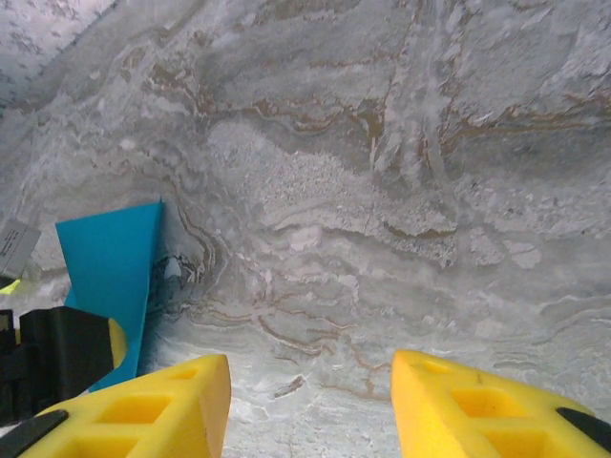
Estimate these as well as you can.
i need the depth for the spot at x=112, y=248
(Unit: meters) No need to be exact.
0.32 meters

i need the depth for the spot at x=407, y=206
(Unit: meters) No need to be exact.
0.21 meters

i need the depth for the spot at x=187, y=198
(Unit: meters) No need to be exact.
0.32 meters

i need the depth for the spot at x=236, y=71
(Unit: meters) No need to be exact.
0.33 meters

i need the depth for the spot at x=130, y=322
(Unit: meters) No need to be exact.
0.30 meters

